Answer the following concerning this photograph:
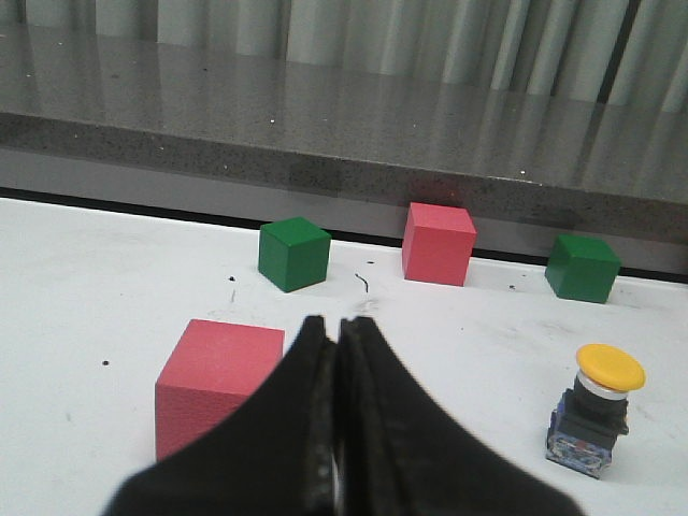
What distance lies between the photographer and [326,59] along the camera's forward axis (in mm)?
1131

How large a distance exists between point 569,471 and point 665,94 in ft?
3.405

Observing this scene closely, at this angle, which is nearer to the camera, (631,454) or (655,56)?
(631,454)

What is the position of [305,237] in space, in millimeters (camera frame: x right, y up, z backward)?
(-35, -3, -473)

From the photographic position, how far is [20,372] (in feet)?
1.149

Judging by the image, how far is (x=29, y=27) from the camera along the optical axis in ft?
3.552

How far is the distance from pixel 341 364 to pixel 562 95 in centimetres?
118.1

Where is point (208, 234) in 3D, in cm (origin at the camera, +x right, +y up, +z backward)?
(-14.5, -0.1, -56.0)

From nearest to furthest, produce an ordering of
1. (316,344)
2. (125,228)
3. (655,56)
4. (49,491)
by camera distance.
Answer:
(316,344) < (49,491) < (125,228) < (655,56)

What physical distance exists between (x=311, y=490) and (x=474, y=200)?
525 millimetres

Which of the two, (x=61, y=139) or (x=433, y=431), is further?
(x=61, y=139)

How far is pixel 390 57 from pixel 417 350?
82.6cm

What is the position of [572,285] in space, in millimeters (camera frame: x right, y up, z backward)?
(224, -50, -522)

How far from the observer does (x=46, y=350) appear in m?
0.372

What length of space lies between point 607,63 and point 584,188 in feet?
2.250

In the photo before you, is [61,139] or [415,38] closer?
[61,139]

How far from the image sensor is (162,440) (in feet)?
0.939

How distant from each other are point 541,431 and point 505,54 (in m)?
0.919

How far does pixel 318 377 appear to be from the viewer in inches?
3.71

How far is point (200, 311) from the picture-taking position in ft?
1.429

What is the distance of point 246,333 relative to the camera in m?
0.319

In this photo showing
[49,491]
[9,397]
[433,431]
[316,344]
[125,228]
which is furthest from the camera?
[125,228]

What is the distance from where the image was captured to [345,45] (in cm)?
113.9
